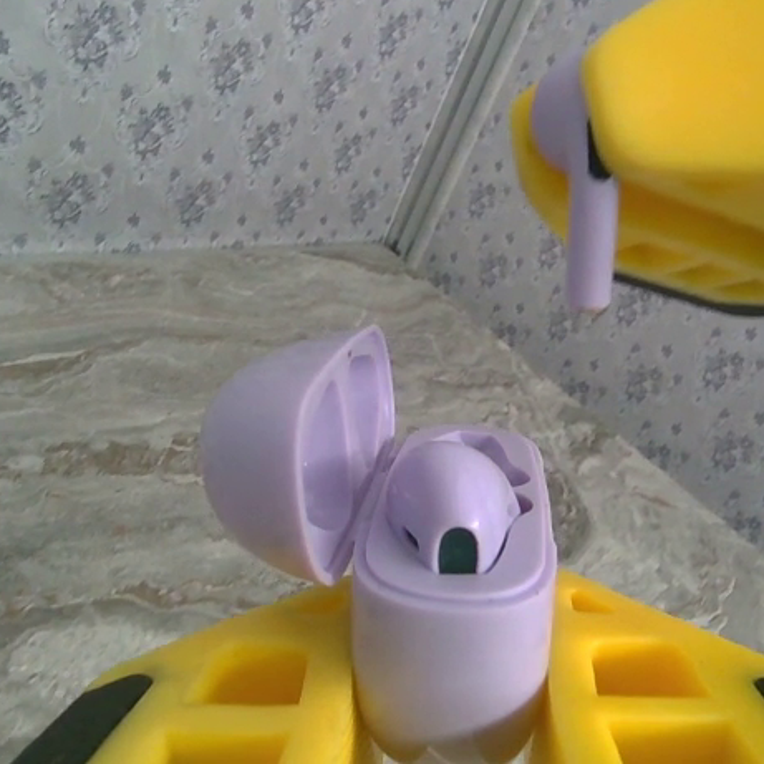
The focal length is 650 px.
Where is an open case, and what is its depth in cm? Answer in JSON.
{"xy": [458, 590], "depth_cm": 5.7}
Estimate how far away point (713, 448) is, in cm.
69.3
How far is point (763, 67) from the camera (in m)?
0.067
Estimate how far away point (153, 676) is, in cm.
6.1
